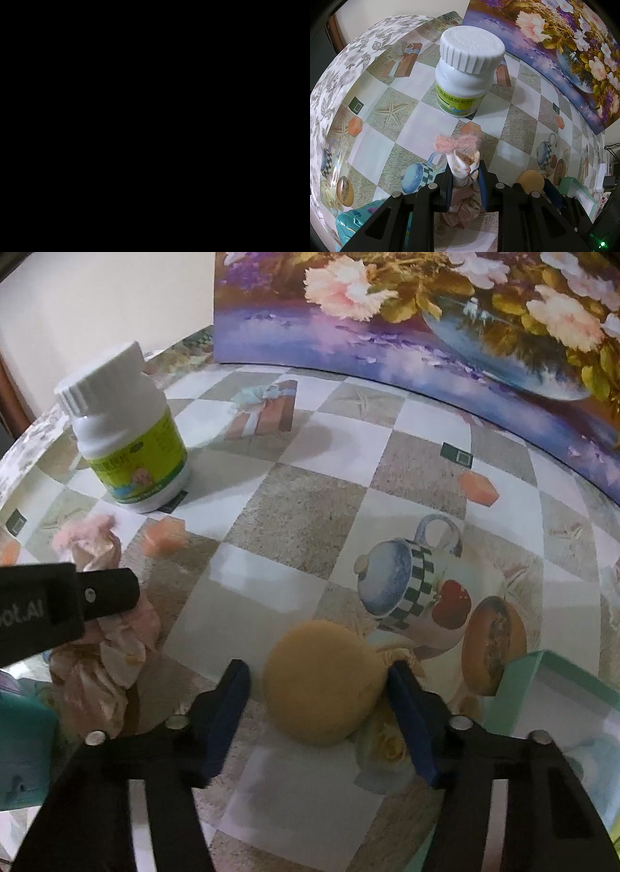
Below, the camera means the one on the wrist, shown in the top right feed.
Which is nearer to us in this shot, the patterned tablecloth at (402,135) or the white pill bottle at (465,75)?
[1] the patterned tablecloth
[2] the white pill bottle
[2] the white pill bottle
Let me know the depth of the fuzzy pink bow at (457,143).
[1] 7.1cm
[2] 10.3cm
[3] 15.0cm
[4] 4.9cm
[2] 10.3cm
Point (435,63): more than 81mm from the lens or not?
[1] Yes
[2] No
[1] Yes
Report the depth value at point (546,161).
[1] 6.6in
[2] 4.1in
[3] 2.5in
[1] 6.6in
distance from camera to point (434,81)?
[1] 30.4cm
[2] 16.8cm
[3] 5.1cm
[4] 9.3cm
[2] 16.8cm
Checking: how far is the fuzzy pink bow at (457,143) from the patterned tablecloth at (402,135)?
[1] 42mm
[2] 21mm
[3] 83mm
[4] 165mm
[3] 83mm
